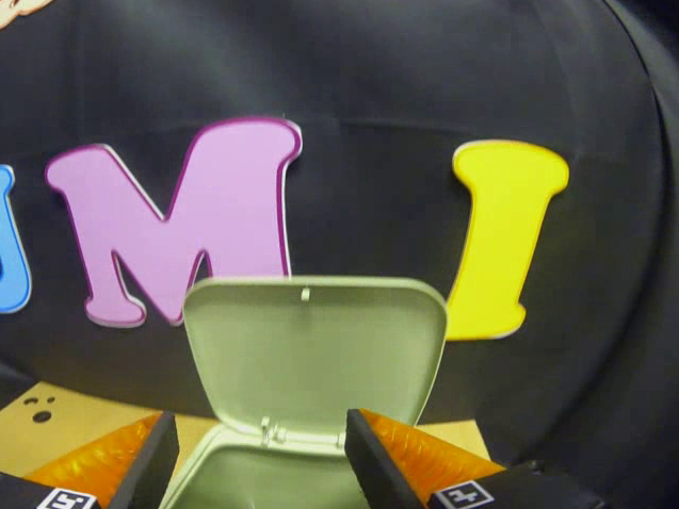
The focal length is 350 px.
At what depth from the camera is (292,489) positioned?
12.44 inches

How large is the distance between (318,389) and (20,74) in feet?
2.005

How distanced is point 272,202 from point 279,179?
0.031 metres

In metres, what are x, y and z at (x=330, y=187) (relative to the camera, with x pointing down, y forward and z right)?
(-0.081, 0.362, -0.007)

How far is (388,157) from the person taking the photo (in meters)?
0.352

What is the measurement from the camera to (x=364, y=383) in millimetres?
245

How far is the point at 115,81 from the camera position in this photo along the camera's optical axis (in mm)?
297

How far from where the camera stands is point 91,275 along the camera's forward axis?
0.386 meters

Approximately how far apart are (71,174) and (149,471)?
1.400 feet

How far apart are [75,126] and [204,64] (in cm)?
19.2

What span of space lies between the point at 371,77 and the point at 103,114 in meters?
0.317

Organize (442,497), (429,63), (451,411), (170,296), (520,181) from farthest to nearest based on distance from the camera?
(451,411) → (170,296) → (520,181) → (429,63) → (442,497)

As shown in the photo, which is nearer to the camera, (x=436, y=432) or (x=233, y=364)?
(x=233, y=364)

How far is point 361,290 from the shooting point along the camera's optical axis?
0.213 meters

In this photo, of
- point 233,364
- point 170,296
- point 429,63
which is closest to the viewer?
point 233,364

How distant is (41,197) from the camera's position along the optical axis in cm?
33.5

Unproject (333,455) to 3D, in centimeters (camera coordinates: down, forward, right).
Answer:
(20.7, 26.6, 0.6)

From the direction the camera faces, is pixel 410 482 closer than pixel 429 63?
Yes

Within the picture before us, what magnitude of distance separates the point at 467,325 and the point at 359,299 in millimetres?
283

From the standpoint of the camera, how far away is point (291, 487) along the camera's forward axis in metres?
0.314

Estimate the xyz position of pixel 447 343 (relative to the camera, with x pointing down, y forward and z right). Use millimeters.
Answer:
(136, 452, 157)

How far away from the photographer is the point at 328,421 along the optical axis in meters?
0.266
